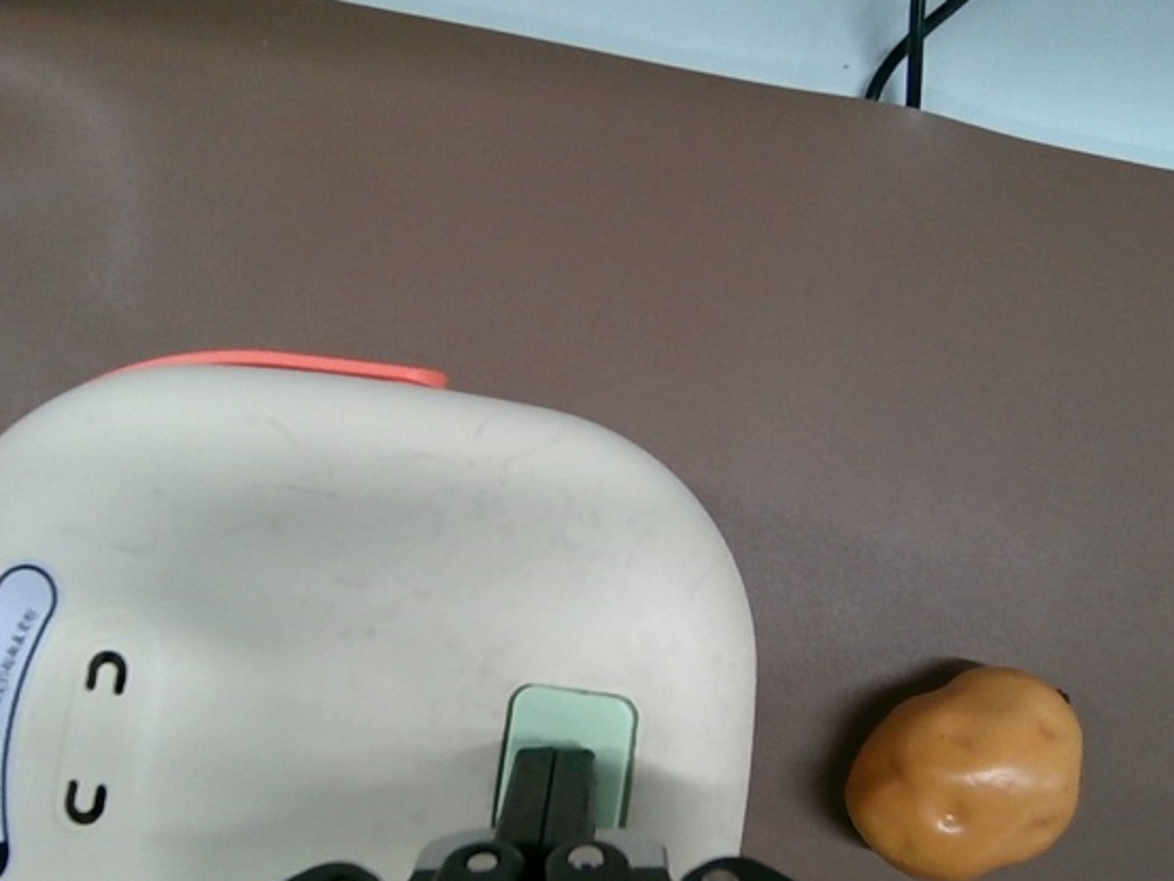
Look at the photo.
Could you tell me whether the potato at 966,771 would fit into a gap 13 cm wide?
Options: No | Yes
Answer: Yes
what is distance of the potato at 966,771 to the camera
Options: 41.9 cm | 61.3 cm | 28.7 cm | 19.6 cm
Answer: 28.7 cm
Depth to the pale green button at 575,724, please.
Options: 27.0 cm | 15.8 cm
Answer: 15.8 cm
